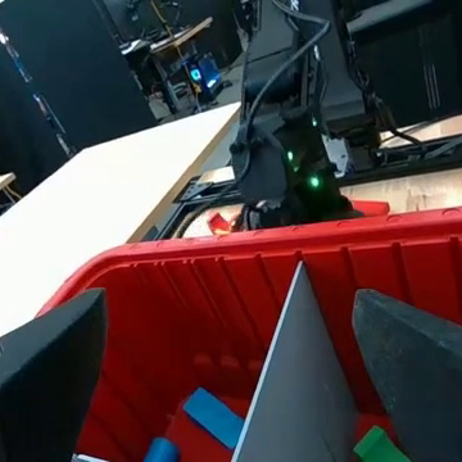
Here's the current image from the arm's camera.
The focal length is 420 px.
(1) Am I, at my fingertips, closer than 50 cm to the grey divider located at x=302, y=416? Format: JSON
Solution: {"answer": true}
